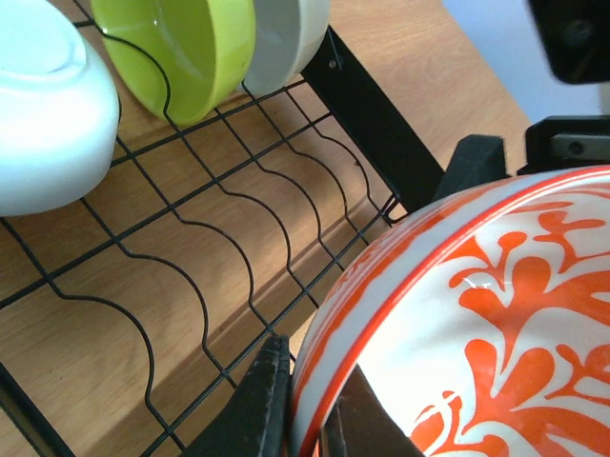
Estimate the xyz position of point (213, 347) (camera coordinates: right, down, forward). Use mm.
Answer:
(-52, 72, 220)

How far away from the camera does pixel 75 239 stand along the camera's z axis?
0.202 meters

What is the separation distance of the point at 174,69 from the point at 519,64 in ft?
2.070

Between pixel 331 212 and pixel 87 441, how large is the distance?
214mm

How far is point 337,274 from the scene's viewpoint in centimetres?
28.7

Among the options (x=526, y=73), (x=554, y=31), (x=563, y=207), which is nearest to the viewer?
(x=563, y=207)

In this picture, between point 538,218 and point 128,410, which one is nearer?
point 538,218

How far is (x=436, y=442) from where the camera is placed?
11.9 cm

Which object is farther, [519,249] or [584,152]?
[584,152]

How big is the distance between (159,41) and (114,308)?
0.175 m

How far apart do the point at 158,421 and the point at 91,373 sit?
42 millimetres

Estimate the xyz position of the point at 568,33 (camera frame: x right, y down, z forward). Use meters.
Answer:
(0.088, -0.063, 0.122)

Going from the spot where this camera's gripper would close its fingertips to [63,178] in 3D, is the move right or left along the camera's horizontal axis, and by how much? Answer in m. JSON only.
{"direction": "left", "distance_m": 0.104}

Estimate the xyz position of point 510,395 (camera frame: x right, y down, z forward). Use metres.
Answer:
(0.070, 0.057, 0.123)

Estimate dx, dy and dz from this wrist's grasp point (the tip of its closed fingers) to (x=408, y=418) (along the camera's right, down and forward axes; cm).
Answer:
(3.3, 2.7, 2.0)

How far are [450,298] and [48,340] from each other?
184 millimetres

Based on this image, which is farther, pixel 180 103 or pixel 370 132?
pixel 370 132

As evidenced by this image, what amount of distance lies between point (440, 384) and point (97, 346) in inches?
6.50

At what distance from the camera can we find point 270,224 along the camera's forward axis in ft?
0.897

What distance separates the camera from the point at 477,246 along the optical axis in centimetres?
10.6

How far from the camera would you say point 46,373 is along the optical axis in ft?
0.573

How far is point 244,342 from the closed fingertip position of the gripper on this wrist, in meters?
0.145

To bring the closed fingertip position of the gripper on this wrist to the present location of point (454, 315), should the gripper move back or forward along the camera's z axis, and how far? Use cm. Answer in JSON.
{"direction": "forward", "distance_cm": 2.1}

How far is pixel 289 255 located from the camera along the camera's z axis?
266 millimetres

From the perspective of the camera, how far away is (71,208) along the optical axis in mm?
208

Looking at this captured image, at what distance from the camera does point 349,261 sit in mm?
297

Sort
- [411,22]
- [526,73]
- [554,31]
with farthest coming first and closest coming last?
[526,73] → [411,22] → [554,31]
